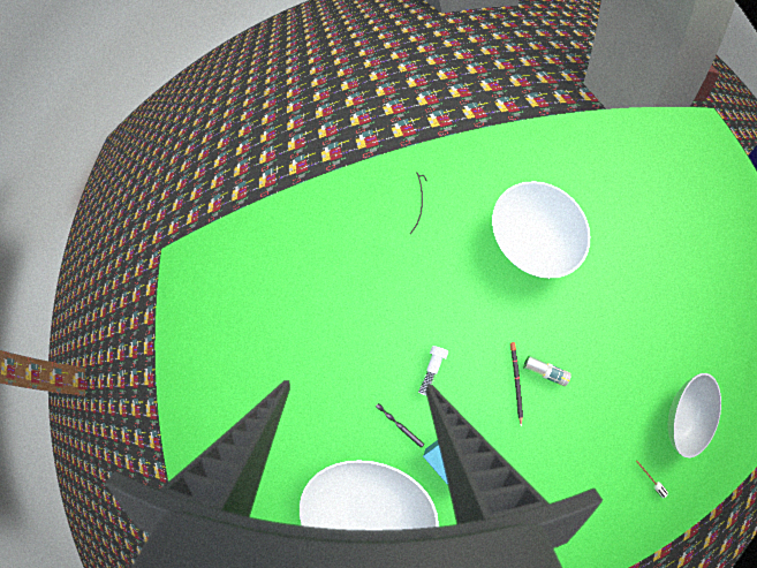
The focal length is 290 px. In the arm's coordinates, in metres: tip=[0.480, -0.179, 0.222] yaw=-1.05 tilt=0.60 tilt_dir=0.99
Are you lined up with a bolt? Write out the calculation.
Bolt: pixel (433, 366)
Going straight down, the gripper lands at: (419, 376)
Gap right in the image: about 0.021 m
Gap up in the image: about 0.014 m
Image right, in the arm's axes = (cos(yaw), sin(yaw)) = (cos(-1.05), sin(-1.05)) = (0.498, -0.867)
Image up, in the arm's axes = (-sin(yaw), cos(yaw)) = (0.867, 0.498)
Move = gap right * image right + gap up * image up = 0.021 * (0.498, -0.867) + 0.014 * (0.867, 0.498) = (0.023, -0.011) m
Goal = tip + move = (0.480, -0.179) + (0.023, -0.011) = (0.503, -0.190) m
Distance to move = sqrt(0.023^2 + (-0.011)^2) = 0.025 m
Lined up (within 0.02 m)? 0.025 >= 0.02, so no
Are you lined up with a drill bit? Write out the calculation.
Drill bit: pixel (401, 426)
Going straight down, the gripper lands at: (419, 376)
Gap right in the image: about -0.023 m
Gap up in the image: about -0.072 m
Image right, in the arm's axes = (cos(yaw), sin(yaw)) = (cos(-1.05), sin(-1.05)) = (0.498, -0.867)
Image up, in the arm's axes = (-sin(yaw), cos(yaw)) = (0.867, 0.498)
Move = gap right * image right + gap up * image up = -0.023 * (0.498, -0.867) + (-0.072) * (0.867, 0.498) = (-0.074, -0.016) m
Goal = tip + move = (0.480, -0.179) + (-0.074, -0.016) = (0.406, -0.195) m
Distance to move = sqrt((-0.074)^2 + (-0.016)^2) = 0.076 m
Lined up (within 0.02 m)? 0.076 >= 0.02, so no
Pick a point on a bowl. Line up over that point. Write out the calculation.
Bowl: pixel (365, 499)
Going straight down, the gripper lands at: (419, 376)
Gap right in the image: about -0.070 m
Gap up in the image: about -0.194 m
Image right, in the arm's axes = (cos(yaw), sin(yaw)) = (cos(-1.05), sin(-1.05)) = (0.498, -0.867)
Image up, in the arm's axes = (-sin(yaw), cos(yaw)) = (0.867, 0.498)
Move = gap right * image right + gap up * image up = -0.070 * (0.498, -0.867) + (-0.194) * (0.867, 0.498) = (-0.203, -0.036) m
Goal = tip + move = (0.480, -0.179) + (-0.203, -0.036) = (0.277, -0.215) m
Distance to move = sqrt((-0.203)^2 + (-0.036)^2) = 0.206 m
Lined up already (within 0.02 m)? 0.206 >= 0.02, so no
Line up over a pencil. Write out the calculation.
Pencil: pixel (516, 381)
Going straight down, the gripper lands at: (419, 376)
Gap right in the image: about 0.137 m
Gap up in the image: about -0.012 m
Image right, in the arm's axes = (cos(yaw), sin(yaw)) = (cos(-1.05), sin(-1.05)) = (0.498, -0.867)
Image up, in the arm's axes = (-sin(yaw), cos(yaw)) = (0.867, 0.498)
Move = gap right * image right + gap up * image up = 0.137 * (0.498, -0.867) + (-0.012) * (0.867, 0.498) = (0.058, -0.125) m
Goal = tip + move = (0.480, -0.179) + (0.058, -0.125) = (0.538, -0.304) m
Distance to move = sqrt(0.058^2 + (-0.125)^2) = 0.138 m
Lined up already (within 0.02 m)? 0.138 >= 0.02, so no
